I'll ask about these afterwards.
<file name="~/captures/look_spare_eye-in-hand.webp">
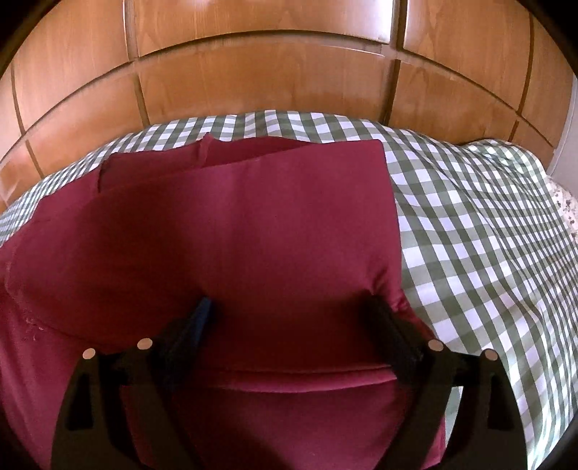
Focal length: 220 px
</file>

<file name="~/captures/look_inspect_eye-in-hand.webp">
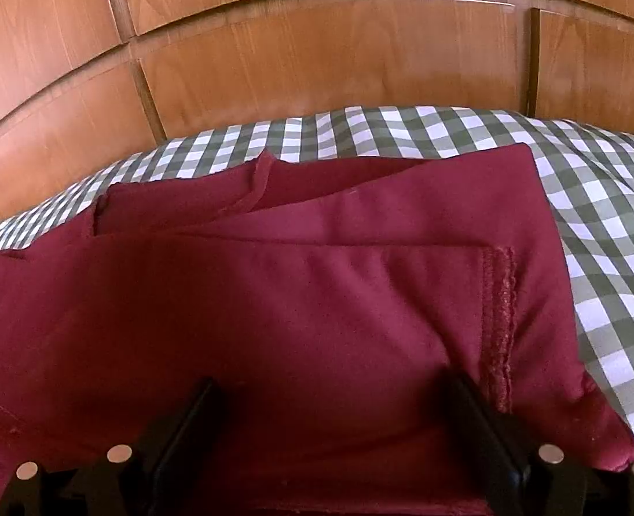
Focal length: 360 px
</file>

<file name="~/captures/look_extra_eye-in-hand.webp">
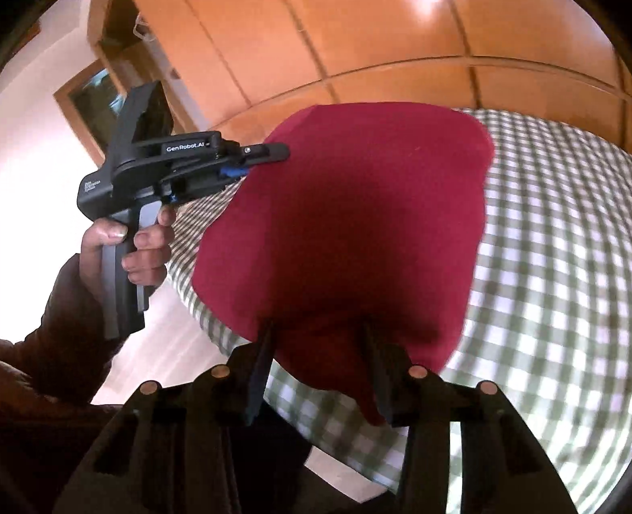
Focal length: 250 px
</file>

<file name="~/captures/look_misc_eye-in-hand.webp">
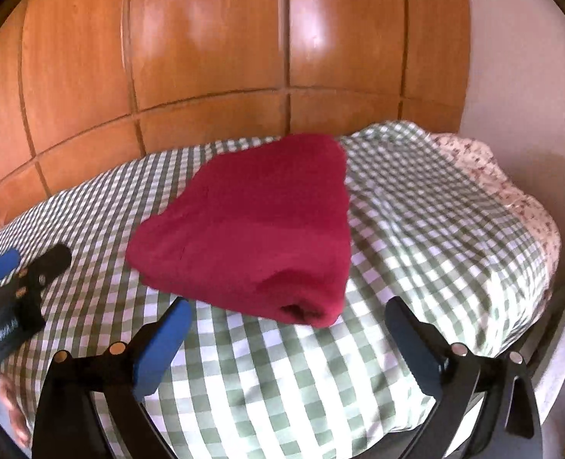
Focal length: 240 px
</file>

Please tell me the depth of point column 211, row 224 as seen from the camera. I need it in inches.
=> 8.0
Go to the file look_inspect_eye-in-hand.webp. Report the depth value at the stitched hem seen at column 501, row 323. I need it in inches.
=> 4.3
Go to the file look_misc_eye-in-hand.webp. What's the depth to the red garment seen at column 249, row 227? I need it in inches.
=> 7.7
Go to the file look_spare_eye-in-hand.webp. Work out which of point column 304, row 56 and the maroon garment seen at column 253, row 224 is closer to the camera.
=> maroon garment seen at column 253, row 224
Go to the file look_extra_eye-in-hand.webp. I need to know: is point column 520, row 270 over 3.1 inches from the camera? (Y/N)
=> Y
